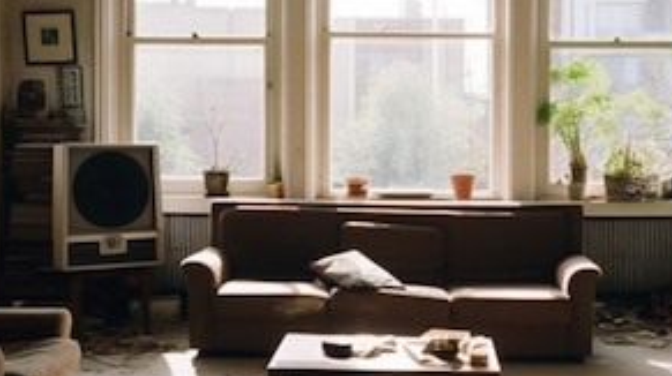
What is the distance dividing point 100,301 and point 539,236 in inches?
108

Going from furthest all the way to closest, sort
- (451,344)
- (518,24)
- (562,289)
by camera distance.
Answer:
(518,24)
(562,289)
(451,344)

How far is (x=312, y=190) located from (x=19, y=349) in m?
2.95

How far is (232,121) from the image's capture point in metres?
7.11

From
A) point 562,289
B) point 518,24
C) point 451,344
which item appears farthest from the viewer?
point 518,24

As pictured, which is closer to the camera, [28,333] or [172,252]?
[28,333]

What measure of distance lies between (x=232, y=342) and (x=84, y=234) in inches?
45.1

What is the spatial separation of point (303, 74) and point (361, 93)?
405 millimetres

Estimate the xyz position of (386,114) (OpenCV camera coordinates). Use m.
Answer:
(0.34, -0.49, 7.06)

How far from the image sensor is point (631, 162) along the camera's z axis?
678 centimetres

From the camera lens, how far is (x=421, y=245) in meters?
6.09

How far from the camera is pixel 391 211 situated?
20.7ft

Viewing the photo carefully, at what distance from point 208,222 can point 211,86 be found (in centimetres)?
90

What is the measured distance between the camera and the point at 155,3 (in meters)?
7.13

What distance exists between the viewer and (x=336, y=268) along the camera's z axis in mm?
5721

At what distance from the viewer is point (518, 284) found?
590 centimetres

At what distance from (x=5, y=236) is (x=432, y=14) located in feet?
10.0

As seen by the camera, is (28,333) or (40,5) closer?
(28,333)

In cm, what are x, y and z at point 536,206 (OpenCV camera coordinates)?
(120, 11, 628)

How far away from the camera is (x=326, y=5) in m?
7.04

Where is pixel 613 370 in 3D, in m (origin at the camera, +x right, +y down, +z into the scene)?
(1.42, 0.94, 5.35)

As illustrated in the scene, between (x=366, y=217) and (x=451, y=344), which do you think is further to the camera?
(x=366, y=217)

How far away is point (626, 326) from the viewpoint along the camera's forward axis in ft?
20.9
